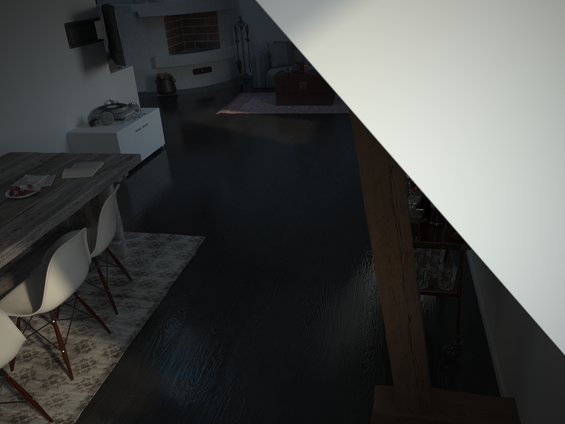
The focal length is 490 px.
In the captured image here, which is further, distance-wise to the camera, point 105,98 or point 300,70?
point 300,70

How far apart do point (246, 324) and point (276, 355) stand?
13.4 inches

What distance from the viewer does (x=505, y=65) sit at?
2.40 ft

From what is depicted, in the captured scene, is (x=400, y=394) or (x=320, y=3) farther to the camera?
(x=400, y=394)

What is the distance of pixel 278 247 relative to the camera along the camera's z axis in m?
3.86

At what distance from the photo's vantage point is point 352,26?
2.47 feet

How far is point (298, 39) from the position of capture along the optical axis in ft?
2.55

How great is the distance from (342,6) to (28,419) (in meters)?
2.55

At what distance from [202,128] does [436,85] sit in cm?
652

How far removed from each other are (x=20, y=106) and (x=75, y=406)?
3284mm

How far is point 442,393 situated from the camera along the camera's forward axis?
7.37ft

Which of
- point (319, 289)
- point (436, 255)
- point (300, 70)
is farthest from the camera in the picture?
point (300, 70)

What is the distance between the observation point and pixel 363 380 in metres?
2.55

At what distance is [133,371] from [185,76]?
786 cm

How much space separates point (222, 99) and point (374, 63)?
816 cm

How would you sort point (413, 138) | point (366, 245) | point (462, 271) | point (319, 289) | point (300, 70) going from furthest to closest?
point (300, 70) → point (366, 245) → point (319, 289) → point (462, 271) → point (413, 138)

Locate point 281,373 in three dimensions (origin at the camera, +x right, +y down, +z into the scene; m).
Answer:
(-0.01, 0.87, 2.63)

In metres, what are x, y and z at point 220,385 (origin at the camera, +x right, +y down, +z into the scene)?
(-0.33, 0.91, 2.58)

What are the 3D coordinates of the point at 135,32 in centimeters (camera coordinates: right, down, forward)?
(-278, -340, 925)

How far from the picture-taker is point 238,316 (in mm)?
3094

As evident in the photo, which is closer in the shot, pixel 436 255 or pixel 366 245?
pixel 436 255

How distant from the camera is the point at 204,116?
25.2 ft

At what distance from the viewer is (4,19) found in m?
4.44
